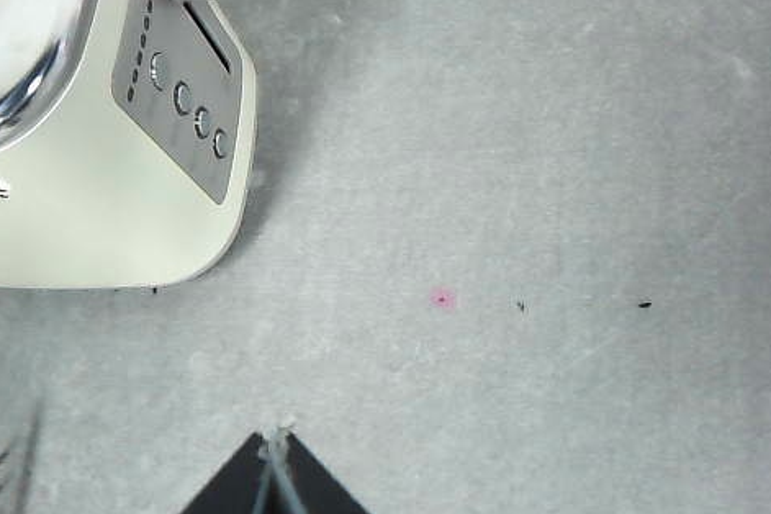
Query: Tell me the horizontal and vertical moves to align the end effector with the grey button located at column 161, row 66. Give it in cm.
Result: 4.8 centimetres left, 5.5 centimetres up
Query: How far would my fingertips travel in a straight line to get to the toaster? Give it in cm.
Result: 16.2 centimetres
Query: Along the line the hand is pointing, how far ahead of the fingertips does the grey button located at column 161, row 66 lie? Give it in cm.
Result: 19.1 centimetres
